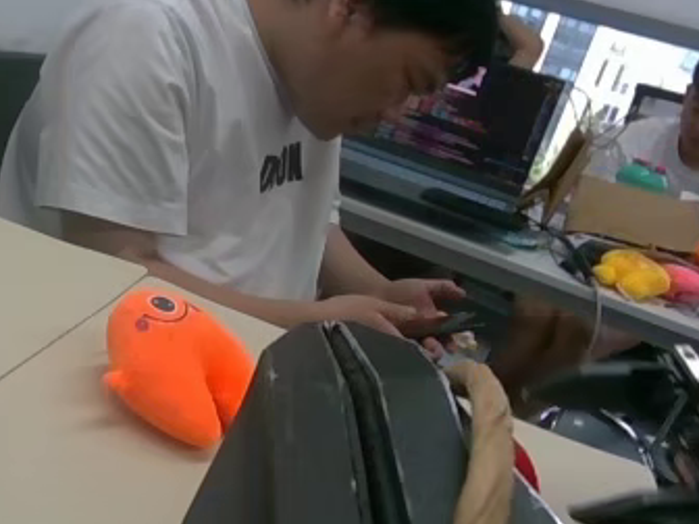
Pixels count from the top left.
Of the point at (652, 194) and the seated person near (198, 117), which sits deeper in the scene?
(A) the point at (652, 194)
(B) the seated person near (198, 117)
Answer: (A)
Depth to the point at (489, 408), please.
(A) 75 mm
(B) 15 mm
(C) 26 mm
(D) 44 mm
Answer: (A)
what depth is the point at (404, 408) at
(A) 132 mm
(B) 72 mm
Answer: (B)
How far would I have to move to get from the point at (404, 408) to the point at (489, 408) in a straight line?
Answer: 8 mm
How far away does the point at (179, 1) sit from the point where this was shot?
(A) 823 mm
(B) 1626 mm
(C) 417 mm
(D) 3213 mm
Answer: (A)
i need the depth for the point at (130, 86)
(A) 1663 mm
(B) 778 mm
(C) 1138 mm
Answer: (B)
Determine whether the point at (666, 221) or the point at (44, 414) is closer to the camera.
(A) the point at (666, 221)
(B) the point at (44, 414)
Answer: (B)
